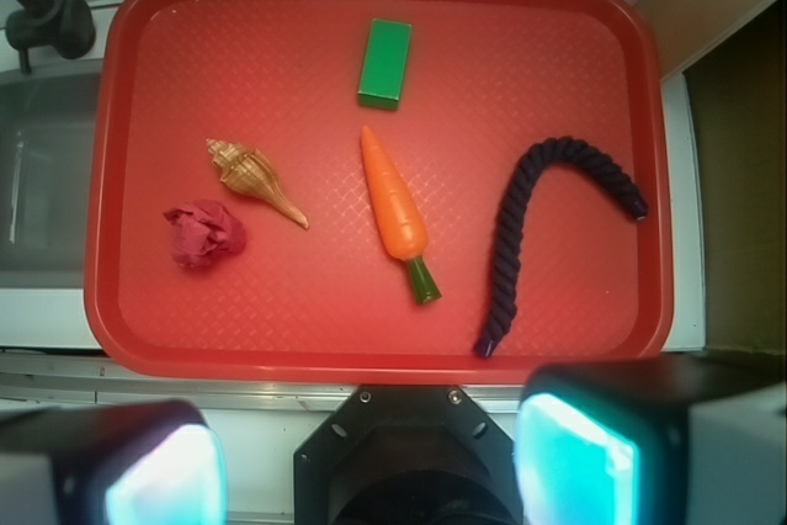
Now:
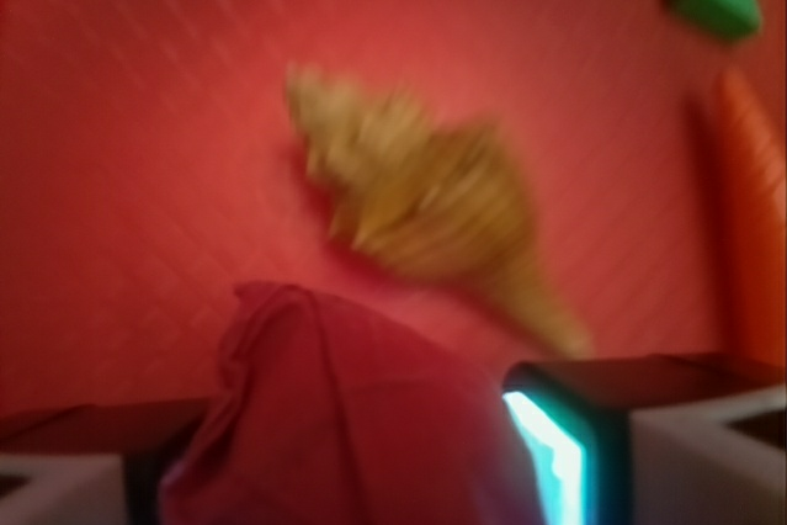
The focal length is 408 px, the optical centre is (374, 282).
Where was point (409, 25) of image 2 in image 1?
[267, 115]
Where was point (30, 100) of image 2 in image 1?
[147, 137]
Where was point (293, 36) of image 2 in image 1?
[230, 119]
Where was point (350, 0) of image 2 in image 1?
[249, 107]
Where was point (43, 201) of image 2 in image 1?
[149, 168]
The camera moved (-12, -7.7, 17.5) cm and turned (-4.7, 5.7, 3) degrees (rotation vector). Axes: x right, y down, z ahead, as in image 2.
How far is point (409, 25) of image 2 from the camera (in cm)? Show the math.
Match in image 1: (267, 115)
Lens distortion: too large to triangulate
Depth by eye: about 9.4 cm
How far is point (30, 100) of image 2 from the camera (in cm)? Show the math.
Match in image 1: (147, 137)
Lens distortion: too large to triangulate
Depth by eye: about 8.4 cm
